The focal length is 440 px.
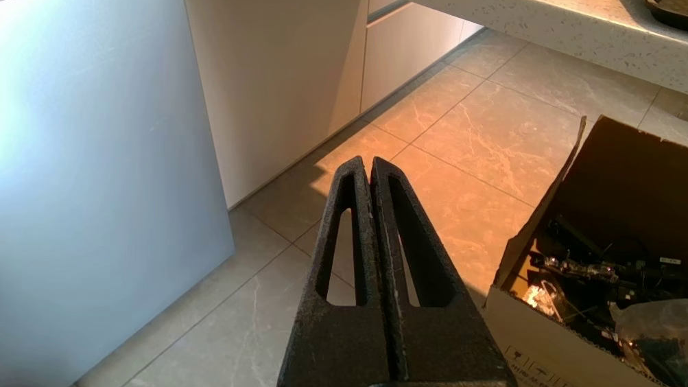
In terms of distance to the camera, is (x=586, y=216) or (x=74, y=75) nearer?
(x=74, y=75)

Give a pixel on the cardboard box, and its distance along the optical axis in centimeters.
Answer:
(617, 280), 100.2 centimeters

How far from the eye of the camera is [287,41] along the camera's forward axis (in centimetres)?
105.9

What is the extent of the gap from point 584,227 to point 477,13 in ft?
2.964

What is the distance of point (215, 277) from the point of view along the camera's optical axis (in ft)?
3.783

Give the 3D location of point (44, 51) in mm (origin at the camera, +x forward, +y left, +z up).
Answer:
(581, 410, 194)

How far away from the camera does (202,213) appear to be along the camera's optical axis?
3.282 feet

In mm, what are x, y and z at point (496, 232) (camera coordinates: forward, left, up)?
(1298, -441, -114)

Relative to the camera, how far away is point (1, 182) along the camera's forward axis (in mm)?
619

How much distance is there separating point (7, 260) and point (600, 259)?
1.220 meters

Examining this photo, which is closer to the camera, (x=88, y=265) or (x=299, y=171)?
(x=88, y=265)

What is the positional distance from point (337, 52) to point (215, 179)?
0.522 m

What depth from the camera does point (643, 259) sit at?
1088mm

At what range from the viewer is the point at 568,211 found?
1182 mm

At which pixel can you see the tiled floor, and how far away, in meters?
[453, 143], 1.575 meters

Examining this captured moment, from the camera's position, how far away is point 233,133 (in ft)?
3.510

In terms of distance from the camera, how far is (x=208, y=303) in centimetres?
110.4

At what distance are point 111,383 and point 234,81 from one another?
2.387 feet

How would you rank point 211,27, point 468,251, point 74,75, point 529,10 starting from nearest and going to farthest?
point 529,10 < point 74,75 < point 211,27 < point 468,251
